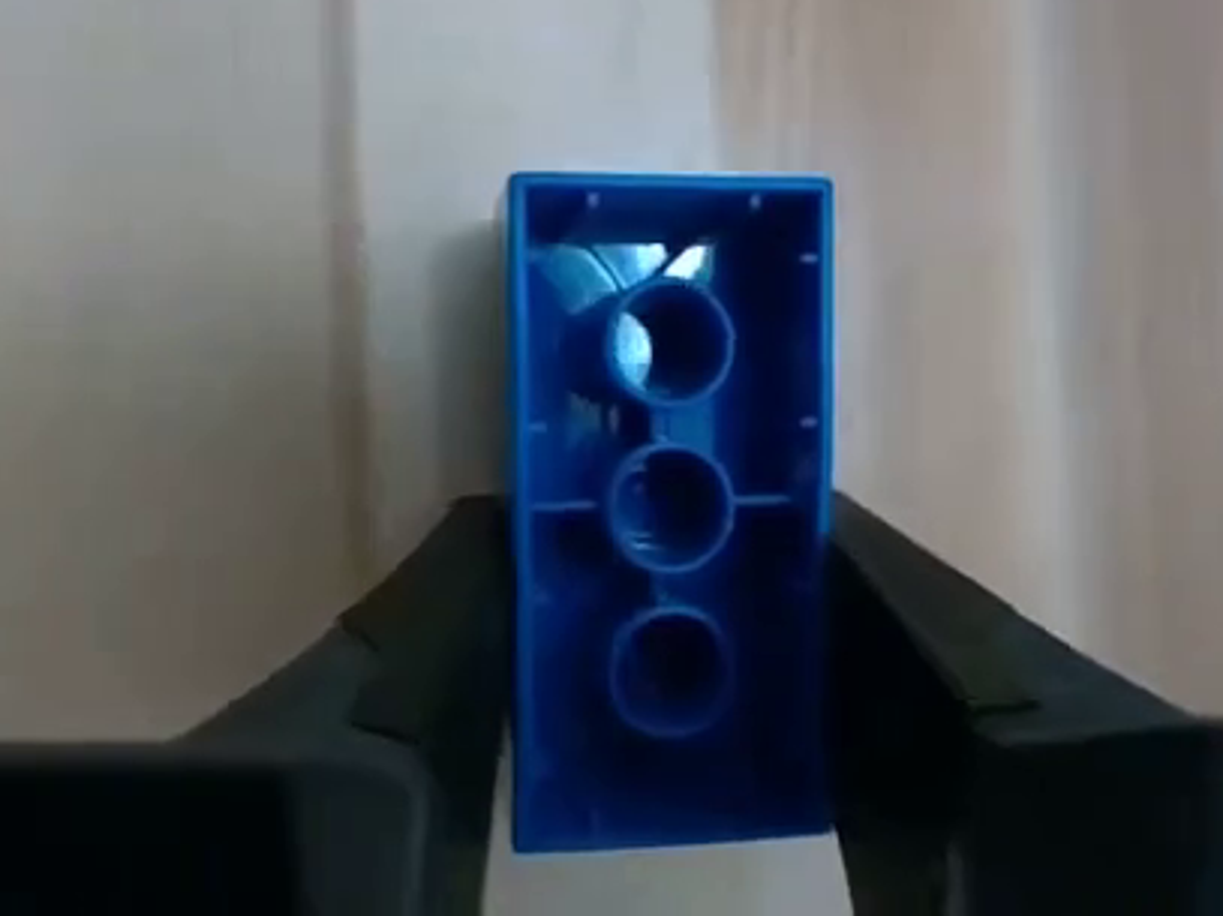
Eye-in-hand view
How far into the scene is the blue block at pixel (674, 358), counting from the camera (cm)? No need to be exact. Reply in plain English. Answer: From the lens, the blue block at pixel (674, 358) is about 9 centimetres away.
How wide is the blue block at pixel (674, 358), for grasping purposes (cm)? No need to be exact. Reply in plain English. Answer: From the image, the width of the blue block at pixel (674, 358) is estimated at 3 centimetres.
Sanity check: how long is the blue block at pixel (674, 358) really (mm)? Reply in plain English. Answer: The estimated length of the blue block at pixel (674, 358) is 61 millimetres.
